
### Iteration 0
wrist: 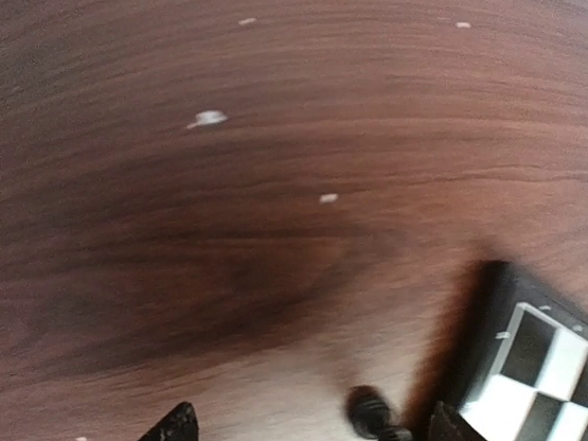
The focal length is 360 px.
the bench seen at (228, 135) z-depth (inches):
5.2
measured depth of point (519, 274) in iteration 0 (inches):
5.8

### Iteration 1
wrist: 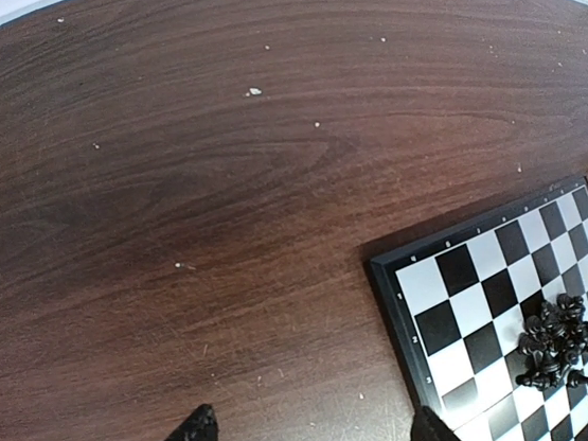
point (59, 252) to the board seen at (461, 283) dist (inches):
11.3
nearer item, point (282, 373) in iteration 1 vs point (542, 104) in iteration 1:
point (282, 373) in iteration 1

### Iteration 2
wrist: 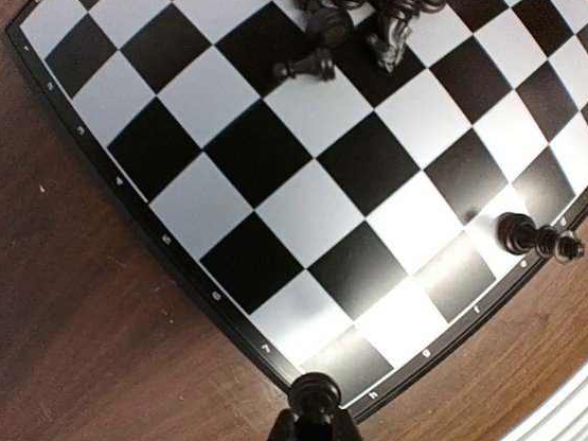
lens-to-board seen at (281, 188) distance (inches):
5.6
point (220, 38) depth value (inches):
5.3
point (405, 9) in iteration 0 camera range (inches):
5.9
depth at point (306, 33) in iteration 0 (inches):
5.5
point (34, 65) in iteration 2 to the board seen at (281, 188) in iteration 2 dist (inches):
5.6
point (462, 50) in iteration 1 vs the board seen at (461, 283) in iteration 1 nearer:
board seen at (461, 283) in iteration 1
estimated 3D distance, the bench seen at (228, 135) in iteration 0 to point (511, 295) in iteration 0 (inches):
5.2
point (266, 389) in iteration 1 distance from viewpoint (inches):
8.4
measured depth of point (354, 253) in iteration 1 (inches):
9.7
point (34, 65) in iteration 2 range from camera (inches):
5.3
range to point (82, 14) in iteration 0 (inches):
5.0
